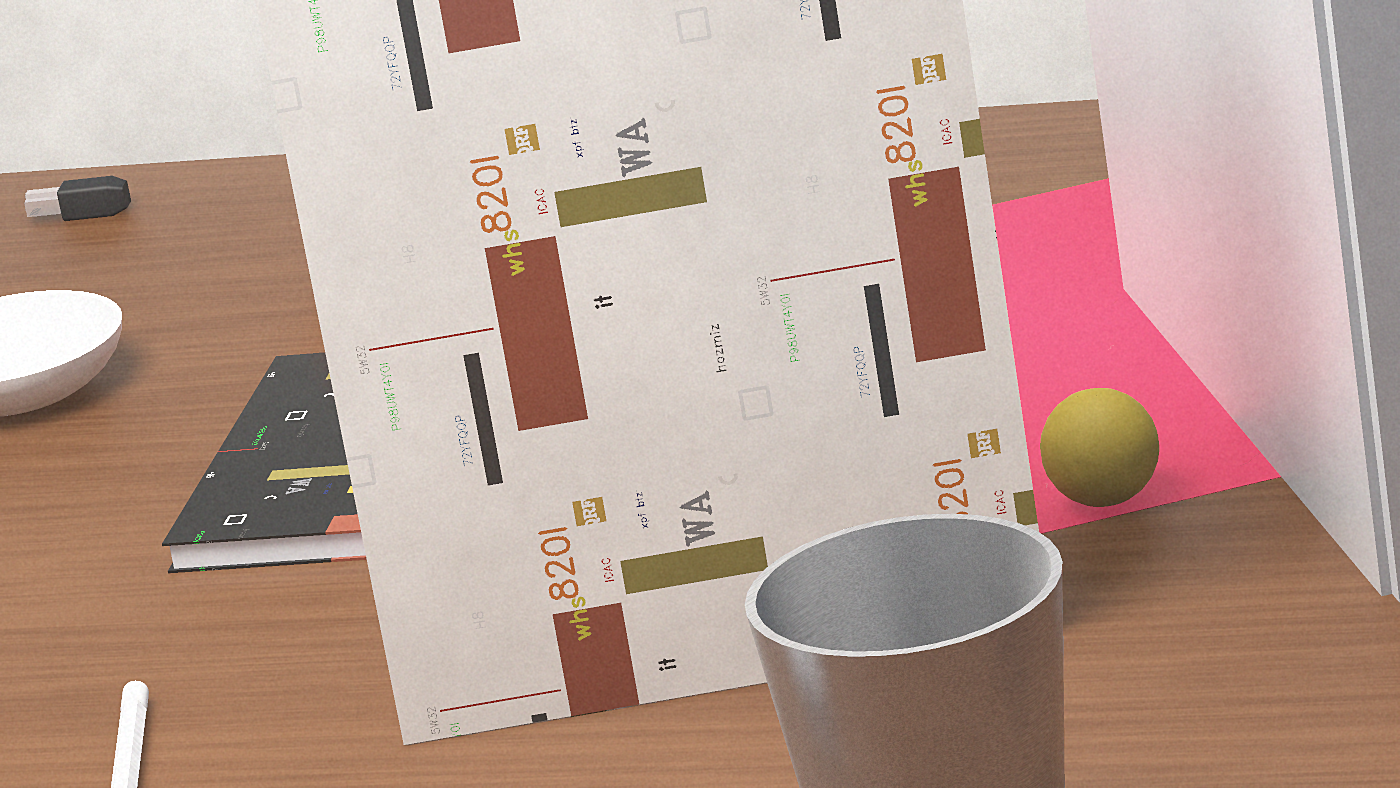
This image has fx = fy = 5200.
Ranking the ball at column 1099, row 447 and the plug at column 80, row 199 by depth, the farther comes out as the plug.
